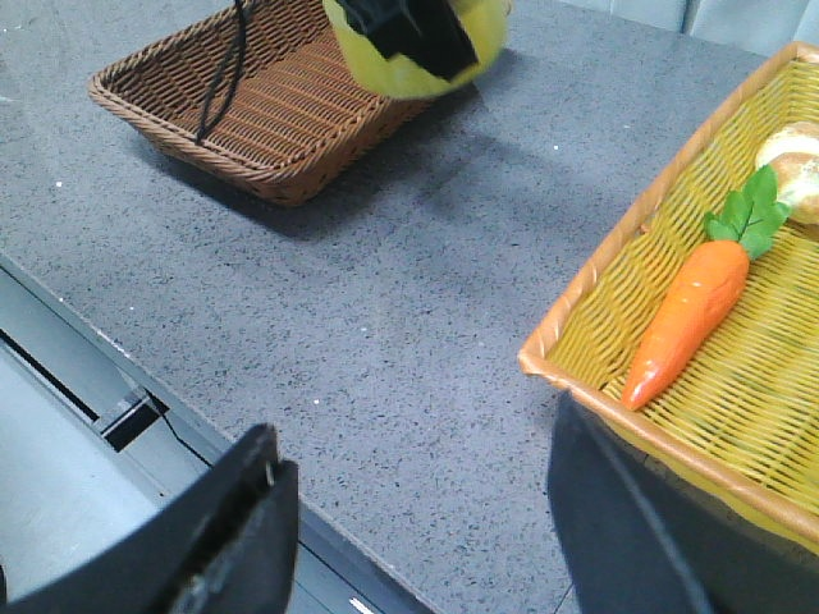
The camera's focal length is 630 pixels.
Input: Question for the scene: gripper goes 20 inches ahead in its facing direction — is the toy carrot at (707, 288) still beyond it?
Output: No.
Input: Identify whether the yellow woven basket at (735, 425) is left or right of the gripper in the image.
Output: Right.
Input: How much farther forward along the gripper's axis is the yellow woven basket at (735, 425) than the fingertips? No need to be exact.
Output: Approx. 9 inches.
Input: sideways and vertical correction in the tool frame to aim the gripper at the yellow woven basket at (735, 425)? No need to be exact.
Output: Right 7 inches; down 5 inches.
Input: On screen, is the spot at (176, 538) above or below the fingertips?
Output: Below.
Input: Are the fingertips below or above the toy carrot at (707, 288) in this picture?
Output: Below.
